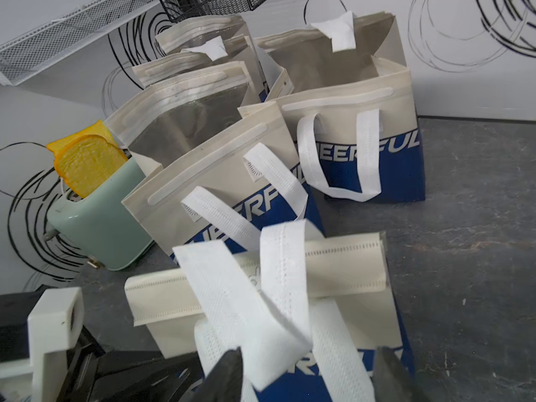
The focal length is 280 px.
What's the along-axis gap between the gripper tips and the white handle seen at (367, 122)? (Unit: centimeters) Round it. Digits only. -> 26
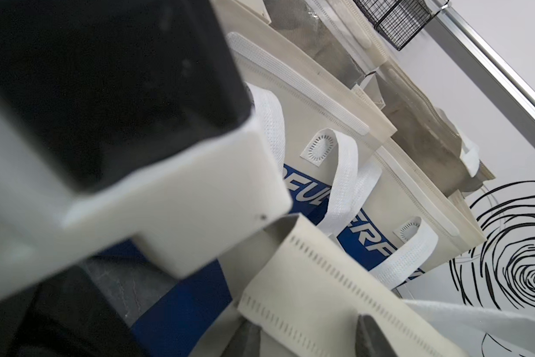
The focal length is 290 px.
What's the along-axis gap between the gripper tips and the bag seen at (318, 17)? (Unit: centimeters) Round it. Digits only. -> 27
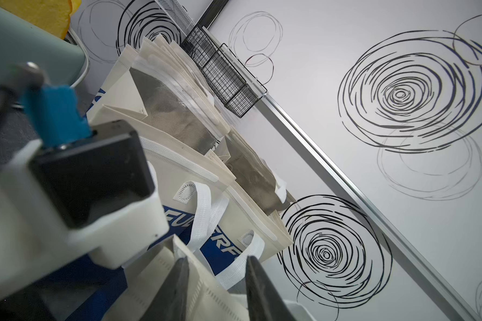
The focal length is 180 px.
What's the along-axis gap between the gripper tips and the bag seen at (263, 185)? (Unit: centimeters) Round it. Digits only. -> 22
